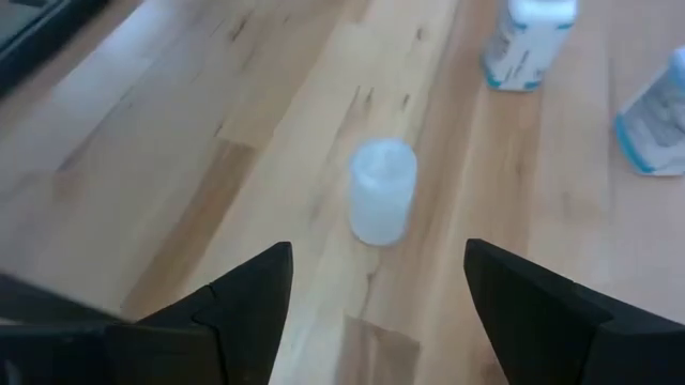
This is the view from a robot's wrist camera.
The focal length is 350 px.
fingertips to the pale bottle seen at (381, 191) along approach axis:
0.047 metres
